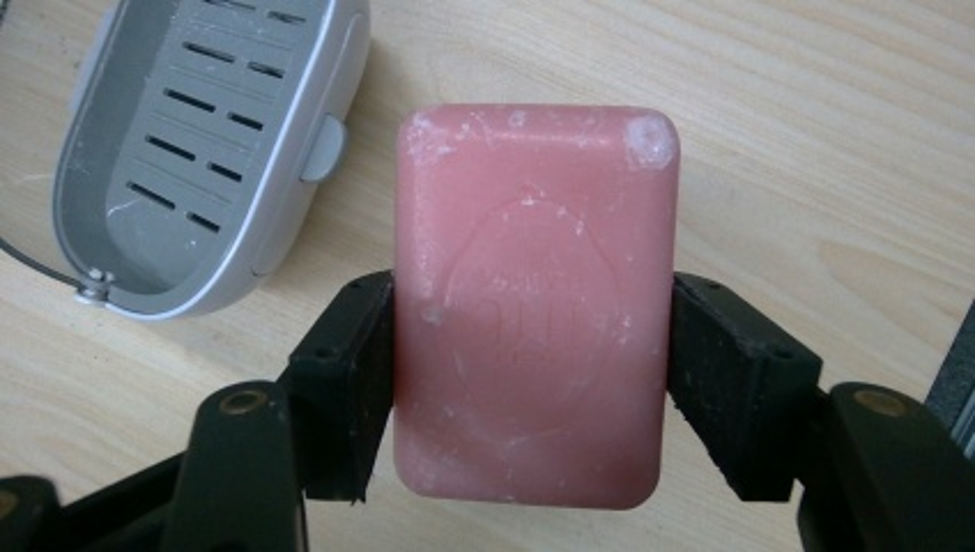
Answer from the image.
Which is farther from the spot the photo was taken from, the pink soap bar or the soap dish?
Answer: the soap dish
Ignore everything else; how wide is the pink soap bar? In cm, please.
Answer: 4.8 cm
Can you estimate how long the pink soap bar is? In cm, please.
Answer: 7.0 cm
